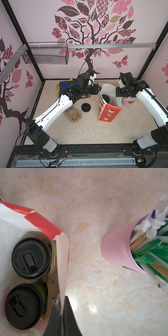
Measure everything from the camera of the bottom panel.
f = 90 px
### Relative to the camera, is the surface at [159, 180] nearer than the surface at [162, 207]? True or false?
False.

### Depth of the surface at [167, 248] from the viewer? Report lengths in mm. No need to be exact. Leave out the unit.
140

### What's the camera's distance to the surface at [90, 244]? Report lengths in mm. No need to be exact. Leave out the unit.
342

### How far would I have to move to get from the surface at [107, 305] to the surface at [162, 207] in a straight line? Report lengths in mm. No need to be exact. Leave out the unit.
303

### Tell me how far into the scene the surface at [90, 287] sits, measured from the camera. Report lengths in mm. No need to be exact. Leave out the unit.
342

### Using depth, how far is the surface at [159, 180] from the surface at [167, 248]? Report lengths in mm. No need to be exact. Leave out the unit.
356

### Compute the depth of the surface at [107, 305] in camera coordinates. Report lengths in mm. No need to be exact. Leave out the unit.
349

### How far apart are the surface at [90, 244] and the surface at [90, 287] in real space, point to point? Report lengths in mm. No need to be exact. Leave out the unit.
138

